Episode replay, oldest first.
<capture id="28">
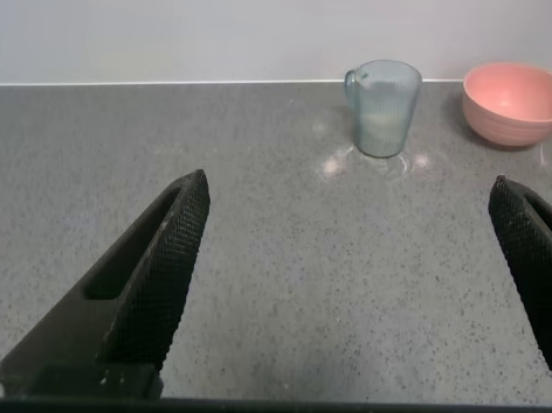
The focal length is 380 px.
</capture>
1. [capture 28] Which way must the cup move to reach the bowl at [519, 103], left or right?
right
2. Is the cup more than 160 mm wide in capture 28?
no
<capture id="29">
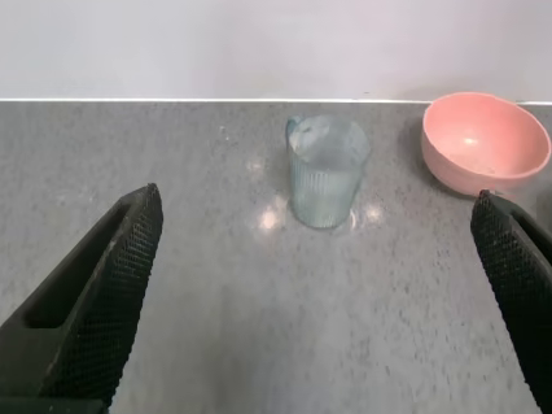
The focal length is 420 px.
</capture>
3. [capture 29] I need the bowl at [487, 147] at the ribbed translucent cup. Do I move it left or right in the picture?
left
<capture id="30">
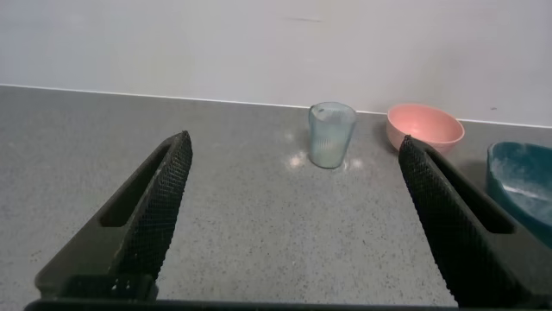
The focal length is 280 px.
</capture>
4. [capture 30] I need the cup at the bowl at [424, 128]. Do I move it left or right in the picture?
right
